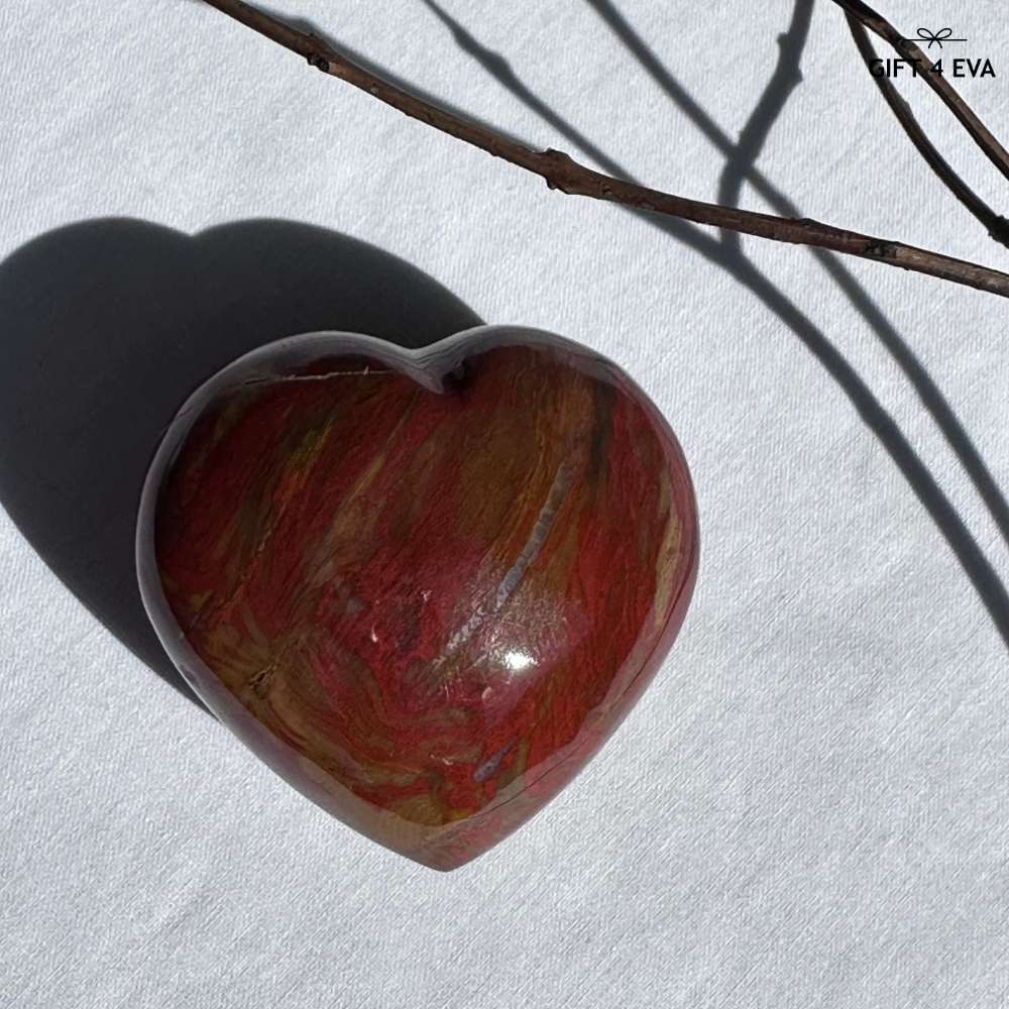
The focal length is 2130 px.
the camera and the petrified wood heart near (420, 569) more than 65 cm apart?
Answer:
no
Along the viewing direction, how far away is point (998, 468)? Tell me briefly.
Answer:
32.8 cm, roughly.
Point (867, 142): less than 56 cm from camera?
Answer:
yes
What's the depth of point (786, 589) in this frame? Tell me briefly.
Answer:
Maybe 32.5 cm.
